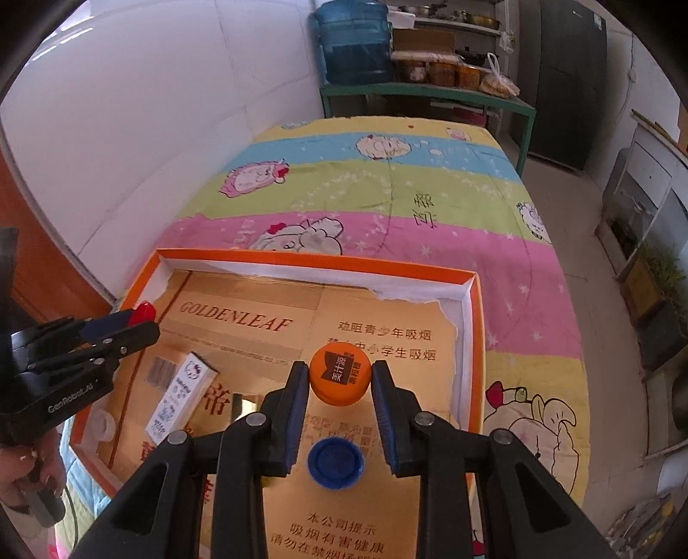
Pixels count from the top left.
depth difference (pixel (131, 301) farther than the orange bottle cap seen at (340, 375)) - 87 millimetres
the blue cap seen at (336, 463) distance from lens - 126 millimetres
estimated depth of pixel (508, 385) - 147 millimetres
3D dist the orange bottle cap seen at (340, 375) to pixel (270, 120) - 665 millimetres
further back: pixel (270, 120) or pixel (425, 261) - pixel (270, 120)
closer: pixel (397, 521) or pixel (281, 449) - pixel (281, 449)
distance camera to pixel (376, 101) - 1342 millimetres
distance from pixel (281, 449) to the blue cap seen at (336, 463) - 74 millimetres
